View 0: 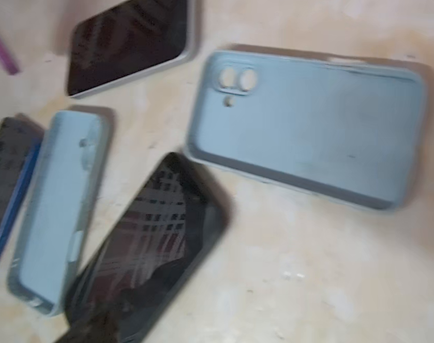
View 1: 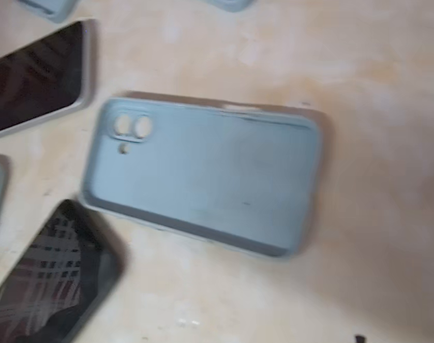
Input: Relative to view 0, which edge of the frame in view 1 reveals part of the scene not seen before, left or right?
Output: right
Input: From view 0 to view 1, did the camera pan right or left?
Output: right
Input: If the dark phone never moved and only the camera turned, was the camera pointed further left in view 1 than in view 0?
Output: no
